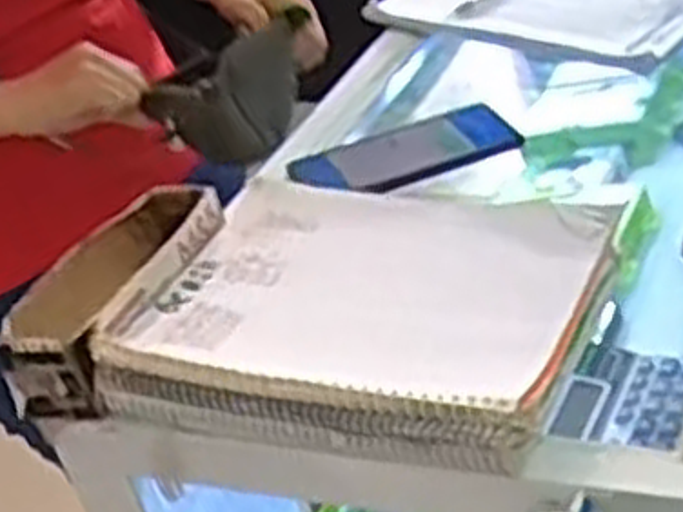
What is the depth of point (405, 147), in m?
0.921
